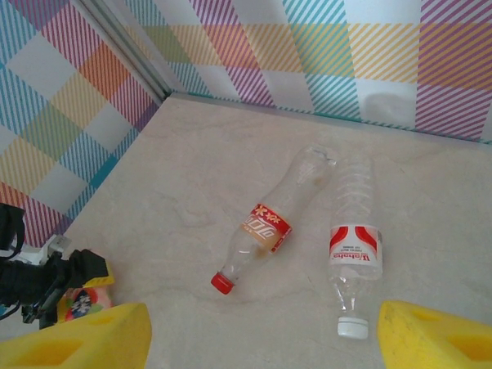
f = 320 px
Q1. Would a block dropped immediately to the image-right of the white-capped bottle near (x=354, y=245) crowd the space between the white-capped bottle near (x=354, y=245) and the red-capped bottle near (x=266, y=230)?
A1. no

Q2. If the camera image were flipped horizontally, on which side of the red-capped bottle near (x=266, y=230) would the white-capped bottle near (x=354, y=245) appear, right or left?
A2. left

